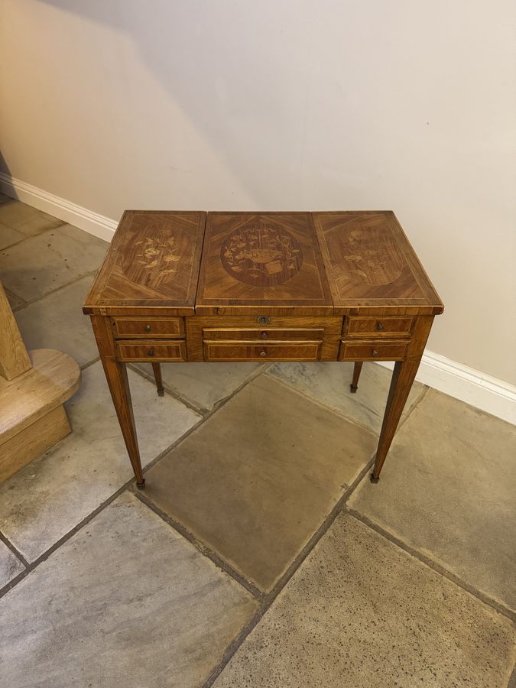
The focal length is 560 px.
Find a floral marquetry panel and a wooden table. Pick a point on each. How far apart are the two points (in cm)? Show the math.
Floral marquetry panel: pixel (261, 264), depth ≈ 145.7 cm
Wooden table: pixel (261, 299), depth ≈ 133.8 cm
Difference in the image plane ≈ 9.8 cm
Depth difference = 145.7 - 133.8 = 11.9 cm
Distance = √(difference in the image plane² + depth difference²) = √(9.8² + 11.9²) = 15.4 cm
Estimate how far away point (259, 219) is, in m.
1.65
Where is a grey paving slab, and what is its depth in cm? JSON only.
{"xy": [261, 476], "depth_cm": 178.7}
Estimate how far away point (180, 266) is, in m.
1.44
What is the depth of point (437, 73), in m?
1.62
